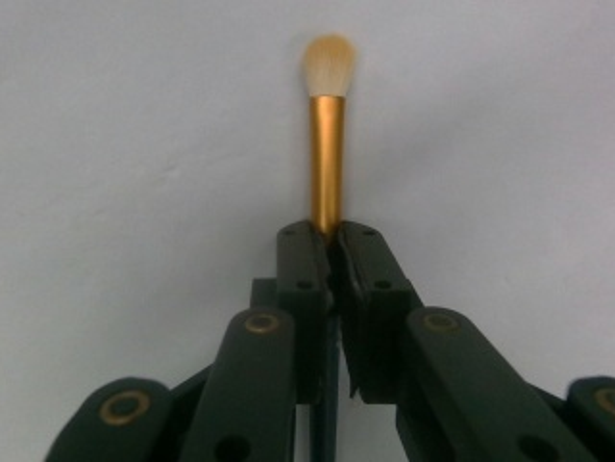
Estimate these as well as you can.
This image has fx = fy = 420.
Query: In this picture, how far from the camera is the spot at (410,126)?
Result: 10.6 centimeters.
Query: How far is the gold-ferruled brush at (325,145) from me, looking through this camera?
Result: 10.0 centimeters.
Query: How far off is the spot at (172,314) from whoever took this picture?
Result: 10.6 centimeters.
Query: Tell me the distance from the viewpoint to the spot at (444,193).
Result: 11.0 centimeters.
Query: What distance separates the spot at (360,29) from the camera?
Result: 10.0 centimeters.
